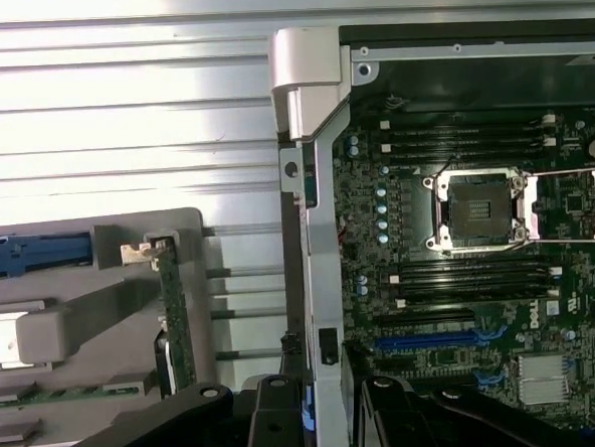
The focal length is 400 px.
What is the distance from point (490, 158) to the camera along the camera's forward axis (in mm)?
356

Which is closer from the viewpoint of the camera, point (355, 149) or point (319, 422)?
point (319, 422)

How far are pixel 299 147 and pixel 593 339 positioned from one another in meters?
0.345

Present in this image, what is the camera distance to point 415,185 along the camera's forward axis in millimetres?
357

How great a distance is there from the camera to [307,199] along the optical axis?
8.77 inches

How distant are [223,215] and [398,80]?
8.00 inches

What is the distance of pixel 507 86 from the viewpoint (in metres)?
0.282

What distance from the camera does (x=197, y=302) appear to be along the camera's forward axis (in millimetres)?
372

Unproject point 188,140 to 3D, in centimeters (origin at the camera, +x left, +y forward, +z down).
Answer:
(10.2, 37.4, -7.8)

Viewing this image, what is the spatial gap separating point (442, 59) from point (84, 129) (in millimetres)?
322

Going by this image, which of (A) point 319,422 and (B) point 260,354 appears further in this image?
(B) point 260,354

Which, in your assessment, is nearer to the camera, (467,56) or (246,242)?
(467,56)

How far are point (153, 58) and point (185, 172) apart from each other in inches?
4.33

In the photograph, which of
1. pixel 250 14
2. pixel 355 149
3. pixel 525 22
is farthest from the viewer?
pixel 250 14

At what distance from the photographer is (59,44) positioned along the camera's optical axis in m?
0.372

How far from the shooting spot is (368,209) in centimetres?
35.6

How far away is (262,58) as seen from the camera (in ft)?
1.223

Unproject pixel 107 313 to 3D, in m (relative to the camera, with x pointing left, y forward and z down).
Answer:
(0.145, 0.301, 0.069)

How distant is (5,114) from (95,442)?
404mm

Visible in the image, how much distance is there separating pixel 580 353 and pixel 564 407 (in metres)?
0.053

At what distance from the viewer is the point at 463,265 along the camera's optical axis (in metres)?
0.357

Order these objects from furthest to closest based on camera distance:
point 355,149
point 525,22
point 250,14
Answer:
point 250,14 → point 355,149 → point 525,22

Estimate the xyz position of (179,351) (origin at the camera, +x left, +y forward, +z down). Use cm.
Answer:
(9.2, 30.6, 10.0)
